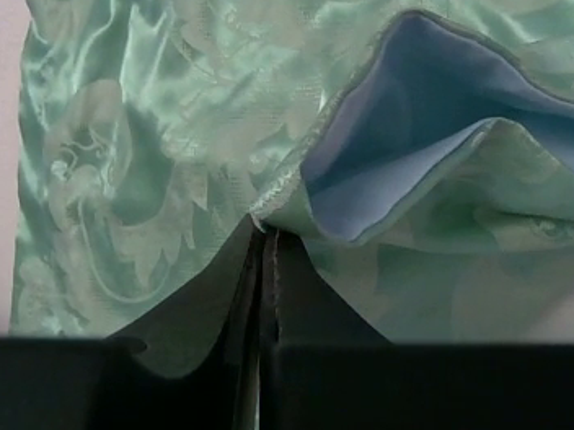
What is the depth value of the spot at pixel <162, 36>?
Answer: 39.5 cm
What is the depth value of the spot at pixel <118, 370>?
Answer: 3.9 cm
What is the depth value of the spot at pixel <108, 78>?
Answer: 41.8 cm
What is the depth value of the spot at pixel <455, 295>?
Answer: 29.3 cm
